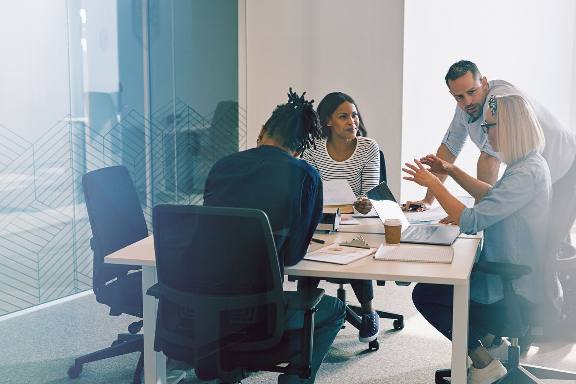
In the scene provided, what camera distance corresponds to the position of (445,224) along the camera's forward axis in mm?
3237

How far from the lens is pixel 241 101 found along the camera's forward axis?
5.68 meters

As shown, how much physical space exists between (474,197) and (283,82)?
105 inches

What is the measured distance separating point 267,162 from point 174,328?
62cm

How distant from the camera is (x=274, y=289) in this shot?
89.5 inches

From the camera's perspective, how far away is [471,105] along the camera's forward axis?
3598mm

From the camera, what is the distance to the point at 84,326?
407 centimetres

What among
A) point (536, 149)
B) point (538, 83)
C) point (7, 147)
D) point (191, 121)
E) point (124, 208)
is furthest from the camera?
point (538, 83)

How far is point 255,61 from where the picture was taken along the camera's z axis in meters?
5.64

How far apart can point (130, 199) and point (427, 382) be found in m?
1.59

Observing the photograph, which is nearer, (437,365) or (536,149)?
(536,149)

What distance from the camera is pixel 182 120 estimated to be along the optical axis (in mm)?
5172

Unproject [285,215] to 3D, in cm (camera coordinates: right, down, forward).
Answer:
(-1, 8, 242)

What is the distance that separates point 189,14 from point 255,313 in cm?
329

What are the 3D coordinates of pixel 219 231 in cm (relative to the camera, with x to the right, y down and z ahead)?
(-21, 12, 222)

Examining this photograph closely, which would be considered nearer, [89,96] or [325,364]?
[325,364]

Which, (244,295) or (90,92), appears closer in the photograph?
(244,295)

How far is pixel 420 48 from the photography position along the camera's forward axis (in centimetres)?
520

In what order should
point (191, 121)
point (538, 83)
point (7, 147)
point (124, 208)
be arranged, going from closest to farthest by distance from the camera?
point (124, 208), point (7, 147), point (191, 121), point (538, 83)

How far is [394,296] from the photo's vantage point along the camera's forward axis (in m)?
4.54

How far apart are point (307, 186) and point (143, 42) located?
2.72 metres

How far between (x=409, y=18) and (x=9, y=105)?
2.64 meters

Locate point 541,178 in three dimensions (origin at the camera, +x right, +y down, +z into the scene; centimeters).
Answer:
(95, -5, 266)
